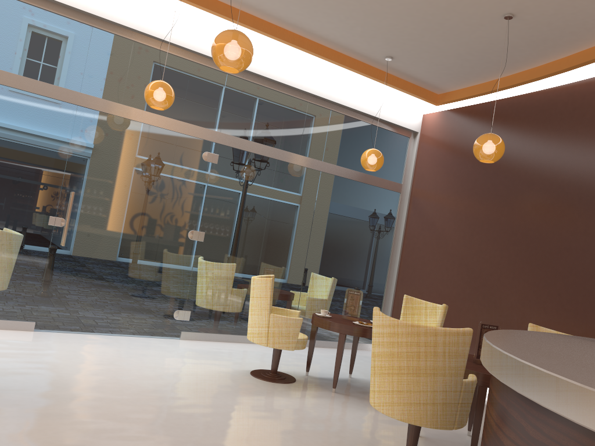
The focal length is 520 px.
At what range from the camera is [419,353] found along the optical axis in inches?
129

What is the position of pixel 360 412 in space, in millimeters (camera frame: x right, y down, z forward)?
(560, 1684, 4574)

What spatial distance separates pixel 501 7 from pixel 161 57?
148 inches

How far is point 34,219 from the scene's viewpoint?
549 centimetres

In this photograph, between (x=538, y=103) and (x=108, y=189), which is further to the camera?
(x=538, y=103)

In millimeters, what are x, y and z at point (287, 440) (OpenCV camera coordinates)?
(-71, 1523, 3607)

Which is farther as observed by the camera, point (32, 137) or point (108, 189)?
point (108, 189)

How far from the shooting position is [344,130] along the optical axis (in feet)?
24.7

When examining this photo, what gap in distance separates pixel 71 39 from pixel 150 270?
2.72 m

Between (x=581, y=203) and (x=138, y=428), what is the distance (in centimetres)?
499

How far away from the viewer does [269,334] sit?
16.5 feet

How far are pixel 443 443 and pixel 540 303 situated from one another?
2568mm

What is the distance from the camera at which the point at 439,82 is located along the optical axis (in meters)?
7.26

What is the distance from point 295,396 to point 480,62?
4.56 m

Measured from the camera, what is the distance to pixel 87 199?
18.9ft

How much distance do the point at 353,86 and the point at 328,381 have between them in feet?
13.8

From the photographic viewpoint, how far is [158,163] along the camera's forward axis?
20.2 ft

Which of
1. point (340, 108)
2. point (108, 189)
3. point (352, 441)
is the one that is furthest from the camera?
point (340, 108)

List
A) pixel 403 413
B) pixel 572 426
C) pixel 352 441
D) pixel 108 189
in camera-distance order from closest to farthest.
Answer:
1. pixel 572 426
2. pixel 403 413
3. pixel 352 441
4. pixel 108 189

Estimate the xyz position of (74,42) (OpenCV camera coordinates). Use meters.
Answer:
(-2.43, -1.97, 5.63)

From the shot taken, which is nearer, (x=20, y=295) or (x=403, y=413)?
(x=403, y=413)

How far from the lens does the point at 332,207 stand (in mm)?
7480

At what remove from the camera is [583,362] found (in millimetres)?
1801
